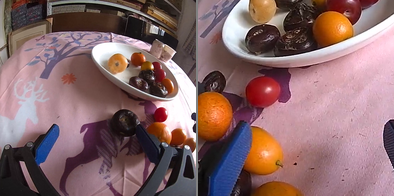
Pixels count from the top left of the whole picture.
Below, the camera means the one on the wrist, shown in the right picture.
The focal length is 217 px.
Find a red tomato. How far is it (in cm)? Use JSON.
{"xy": [262, 91], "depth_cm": 18.4}
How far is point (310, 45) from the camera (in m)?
0.19
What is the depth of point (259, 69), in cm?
23.9
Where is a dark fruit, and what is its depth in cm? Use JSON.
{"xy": [214, 81], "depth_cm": 21.6}
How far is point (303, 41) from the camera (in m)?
0.20
